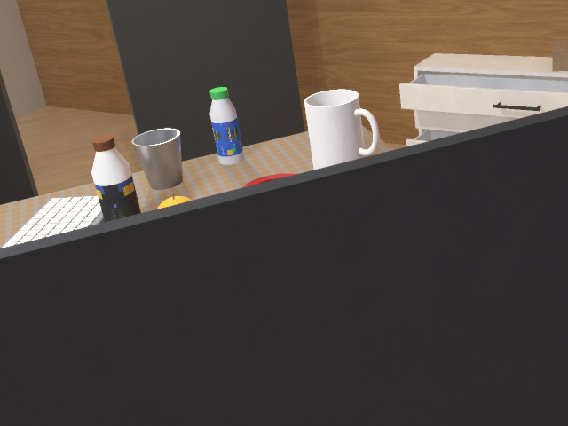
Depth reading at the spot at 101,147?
approx. 112 cm
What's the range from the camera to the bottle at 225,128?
approx. 135 cm
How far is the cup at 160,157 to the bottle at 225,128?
approx. 13 cm
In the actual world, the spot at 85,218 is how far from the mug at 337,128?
approx. 41 cm
